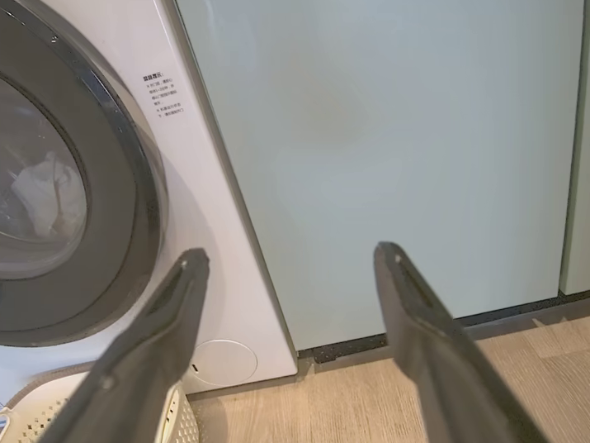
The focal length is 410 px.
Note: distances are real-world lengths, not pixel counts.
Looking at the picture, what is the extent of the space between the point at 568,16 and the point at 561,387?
491 millimetres

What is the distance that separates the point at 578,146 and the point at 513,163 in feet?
0.27

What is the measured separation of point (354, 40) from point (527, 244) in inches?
14.48

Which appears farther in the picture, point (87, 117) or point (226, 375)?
point (226, 375)

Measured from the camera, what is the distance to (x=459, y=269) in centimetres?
56.7

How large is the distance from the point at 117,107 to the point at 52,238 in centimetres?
22.9

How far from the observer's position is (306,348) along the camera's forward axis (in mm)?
629

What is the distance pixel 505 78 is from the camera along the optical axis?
0.43 m

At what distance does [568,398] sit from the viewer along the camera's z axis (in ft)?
1.84

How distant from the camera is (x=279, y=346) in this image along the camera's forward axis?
62.6 cm

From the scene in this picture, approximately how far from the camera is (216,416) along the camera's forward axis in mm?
661

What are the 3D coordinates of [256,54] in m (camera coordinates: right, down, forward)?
(-0.040, -0.171, 0.404)

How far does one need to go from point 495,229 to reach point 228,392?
19.62 inches

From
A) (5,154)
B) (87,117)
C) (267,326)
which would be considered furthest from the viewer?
(267,326)

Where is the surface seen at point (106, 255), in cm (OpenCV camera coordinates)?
(-23.2, 4.2, 49.1)

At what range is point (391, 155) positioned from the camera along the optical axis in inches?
18.58

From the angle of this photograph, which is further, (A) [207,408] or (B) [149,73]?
(A) [207,408]

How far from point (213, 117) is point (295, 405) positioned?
0.46 meters

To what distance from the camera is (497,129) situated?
0.46 m

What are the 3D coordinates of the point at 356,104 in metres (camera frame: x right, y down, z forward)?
(0.067, -0.128, 0.438)

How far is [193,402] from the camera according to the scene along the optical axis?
69.6cm

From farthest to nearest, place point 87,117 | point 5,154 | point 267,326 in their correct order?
1. point 267,326
2. point 5,154
3. point 87,117
